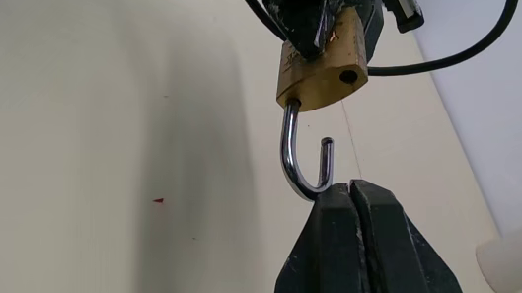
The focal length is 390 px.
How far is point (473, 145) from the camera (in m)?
0.737
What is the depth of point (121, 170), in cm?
20.7
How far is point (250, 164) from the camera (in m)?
0.282
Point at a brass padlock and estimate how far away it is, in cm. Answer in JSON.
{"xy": [319, 82], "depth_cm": 12.0}
